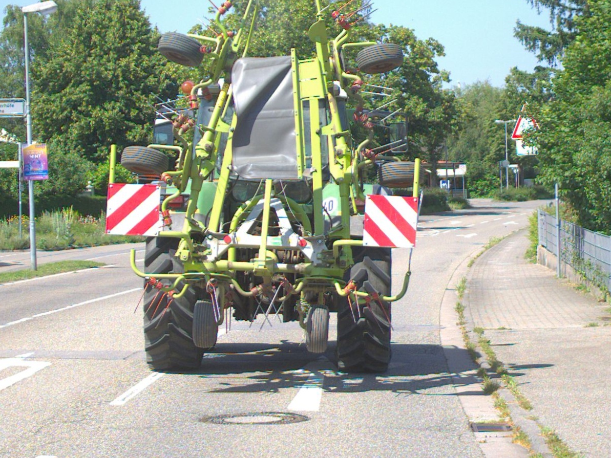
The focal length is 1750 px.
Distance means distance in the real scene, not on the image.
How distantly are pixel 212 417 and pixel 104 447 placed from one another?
1.87m

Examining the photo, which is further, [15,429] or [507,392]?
[507,392]

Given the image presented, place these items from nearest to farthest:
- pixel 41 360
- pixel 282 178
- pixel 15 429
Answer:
pixel 15 429, pixel 282 178, pixel 41 360

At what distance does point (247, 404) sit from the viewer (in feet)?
46.0

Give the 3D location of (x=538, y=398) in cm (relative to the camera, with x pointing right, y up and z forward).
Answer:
(186, -135, 1397)

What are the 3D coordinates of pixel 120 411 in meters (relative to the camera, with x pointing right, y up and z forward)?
(-1.42, -1.39, 13.45)

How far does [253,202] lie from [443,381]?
240 centimetres

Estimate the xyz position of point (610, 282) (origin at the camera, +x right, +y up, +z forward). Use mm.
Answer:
(4970, -873, 28547)

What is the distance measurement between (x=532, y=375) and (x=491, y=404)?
1971 millimetres

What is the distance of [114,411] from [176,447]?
7.04ft

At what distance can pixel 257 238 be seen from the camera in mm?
14437

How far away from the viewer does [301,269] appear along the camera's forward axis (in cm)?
1609

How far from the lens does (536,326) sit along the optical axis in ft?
74.0

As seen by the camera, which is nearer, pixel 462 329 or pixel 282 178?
pixel 282 178

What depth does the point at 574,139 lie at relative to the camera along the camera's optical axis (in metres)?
28.9

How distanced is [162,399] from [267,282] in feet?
7.15

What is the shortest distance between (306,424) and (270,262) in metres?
1.67

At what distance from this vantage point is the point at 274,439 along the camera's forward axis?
39.2 ft

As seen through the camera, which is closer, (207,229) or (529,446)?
(529,446)

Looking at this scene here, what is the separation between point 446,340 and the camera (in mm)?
20560

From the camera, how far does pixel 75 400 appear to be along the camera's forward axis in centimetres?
1428

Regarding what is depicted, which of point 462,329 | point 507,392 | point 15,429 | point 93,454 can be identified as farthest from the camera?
point 462,329

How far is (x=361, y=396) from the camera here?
1472 cm
